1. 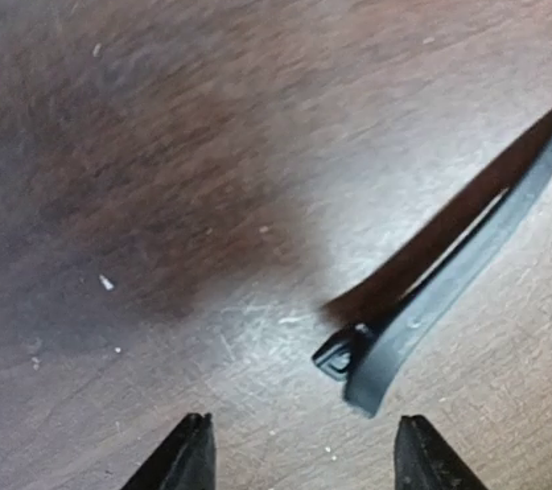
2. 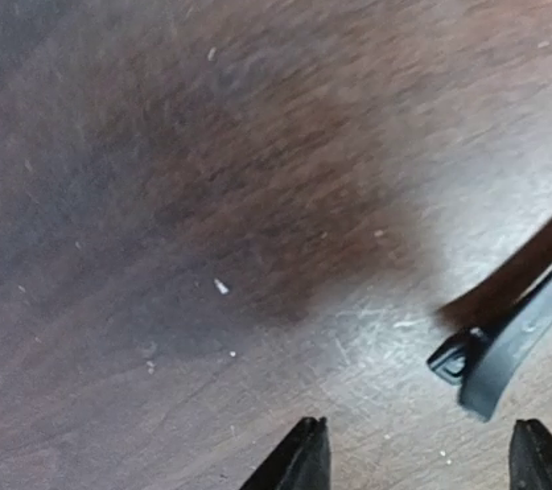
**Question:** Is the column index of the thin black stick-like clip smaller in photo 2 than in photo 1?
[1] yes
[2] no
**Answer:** 2

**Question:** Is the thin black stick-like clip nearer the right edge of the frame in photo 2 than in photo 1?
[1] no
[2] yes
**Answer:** 2

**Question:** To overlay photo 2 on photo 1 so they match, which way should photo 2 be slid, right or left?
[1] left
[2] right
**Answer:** 1

